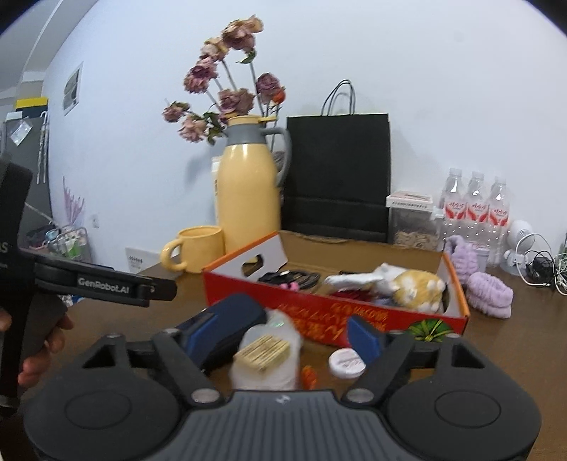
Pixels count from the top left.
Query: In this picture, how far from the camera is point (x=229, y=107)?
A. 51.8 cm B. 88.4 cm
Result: A. 51.8 cm
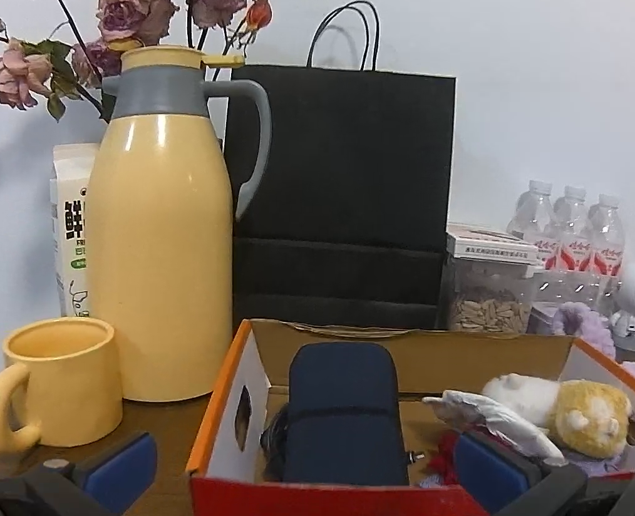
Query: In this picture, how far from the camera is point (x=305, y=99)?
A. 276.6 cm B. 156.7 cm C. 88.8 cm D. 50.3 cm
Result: D. 50.3 cm
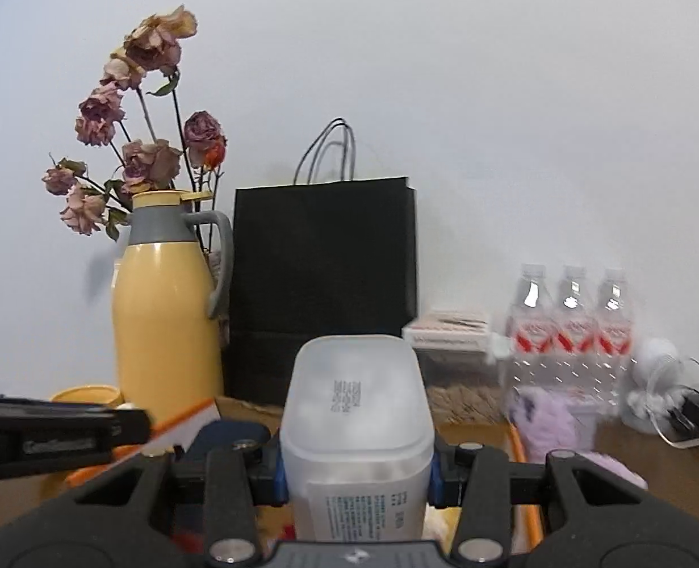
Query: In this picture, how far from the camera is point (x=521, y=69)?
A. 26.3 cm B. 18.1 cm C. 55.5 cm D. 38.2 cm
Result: C. 55.5 cm
